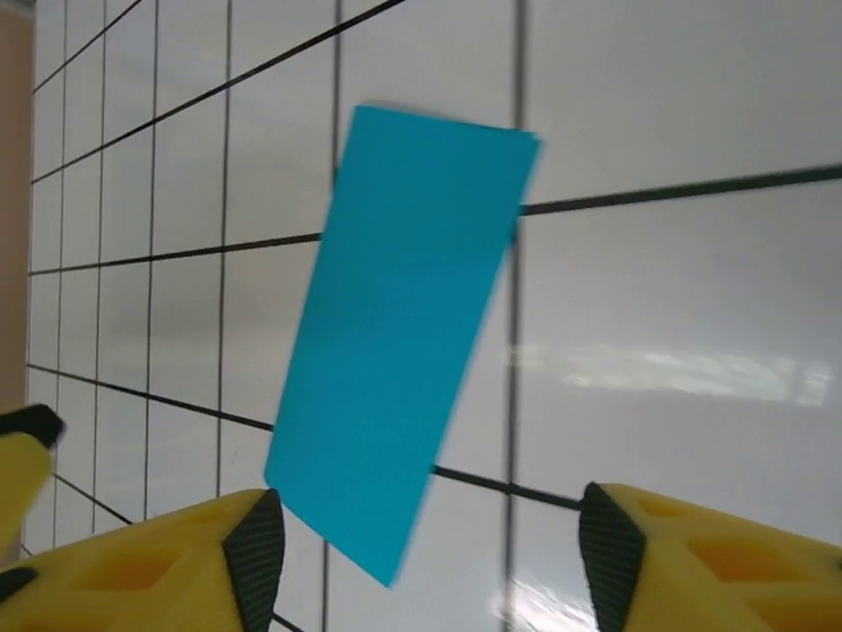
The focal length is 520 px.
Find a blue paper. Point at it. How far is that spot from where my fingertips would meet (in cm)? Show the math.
Where the fingertips would meet: pixel (432, 513), depth ≈ 9.3 cm
Blue paper: pixel (425, 207), depth ≈ 21.4 cm
Ahead = object depth − fingertip depth = 21.4 − 9.3 = 12.1 cm
Right of the fingertips ≈ 0.0 cm
Down from the fingertips ≈ -8.1 cm
Straight-line distance = √(ahead² + right² + down²) = √(12.1² + 0.0² + (-8.1)²) = 14.6 cm
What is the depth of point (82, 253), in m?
0.47
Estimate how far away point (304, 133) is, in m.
0.27
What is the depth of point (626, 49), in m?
0.16
